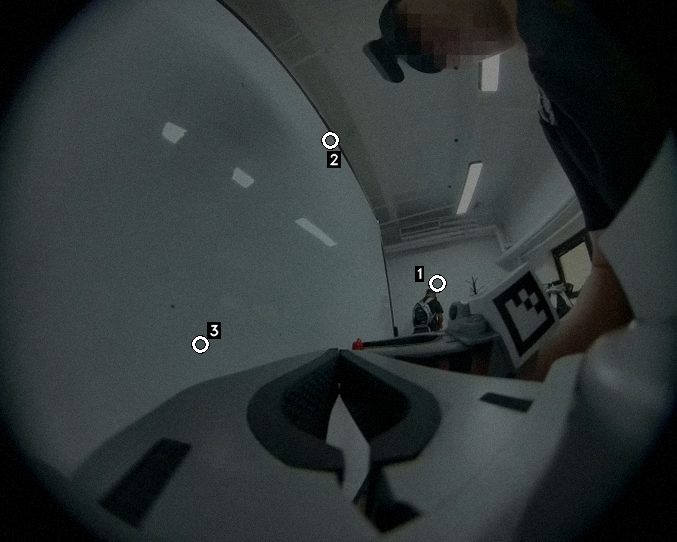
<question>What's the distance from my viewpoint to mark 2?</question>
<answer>about 379 millimetres</answer>
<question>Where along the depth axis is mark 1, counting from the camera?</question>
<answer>about 3202 millimetres</answer>
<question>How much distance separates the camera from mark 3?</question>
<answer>about 75 millimetres</answer>
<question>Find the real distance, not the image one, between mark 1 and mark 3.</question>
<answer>about 3878 millimetres</answer>
